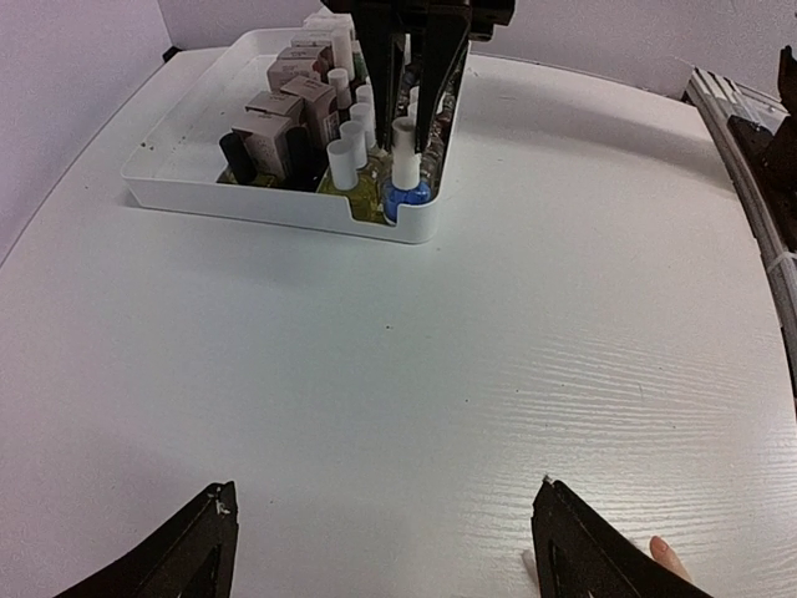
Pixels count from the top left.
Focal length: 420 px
With respect to the gripper tips, the lateral displacement of the blue bottle at x=406, y=199 is 1.2 cm to the right.
The side offset from the fingertips to the tray at x=274, y=206 works out to 7.8 cm to the left.
In the gripper's forward direction, the gap from the tips to the tray at x=274, y=206 measures 22.0 cm.
The approach-axis offset between the TCP and the blue bottle at x=406, y=199 is 19.8 cm.
